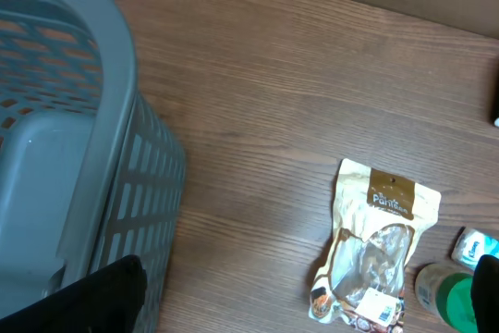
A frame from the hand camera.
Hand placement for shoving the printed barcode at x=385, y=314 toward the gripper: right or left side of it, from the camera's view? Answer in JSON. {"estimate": "right"}
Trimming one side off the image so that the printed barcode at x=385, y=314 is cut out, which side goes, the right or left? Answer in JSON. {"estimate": "right"}
